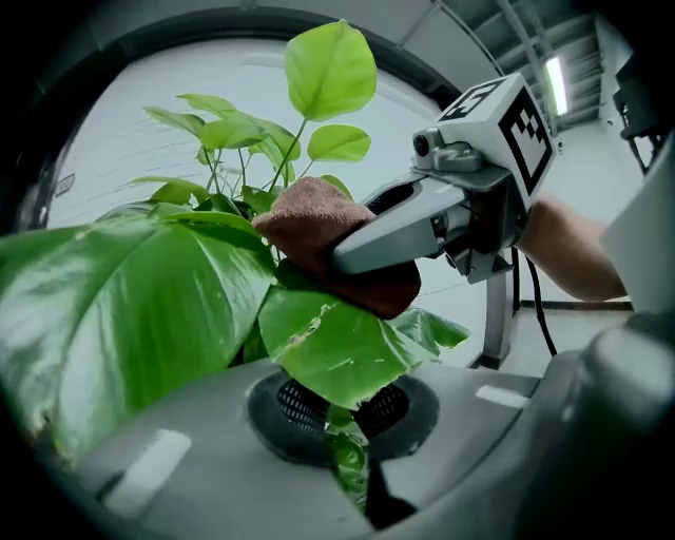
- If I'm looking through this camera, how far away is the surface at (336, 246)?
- 10.8 cm.
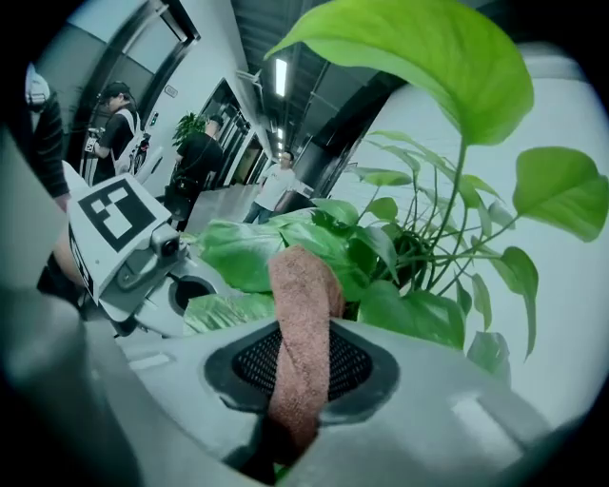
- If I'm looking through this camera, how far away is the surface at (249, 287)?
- 14.7 cm.
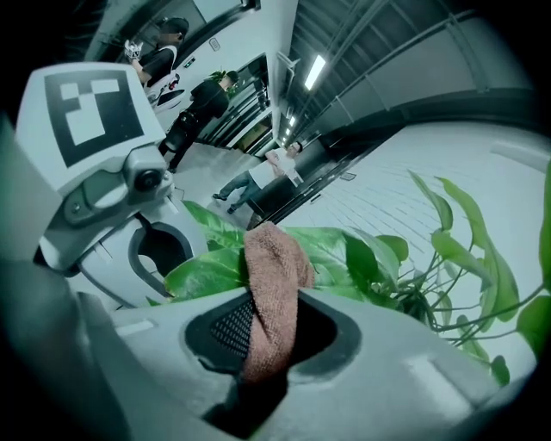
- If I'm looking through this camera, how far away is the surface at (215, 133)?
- 325.1 cm.
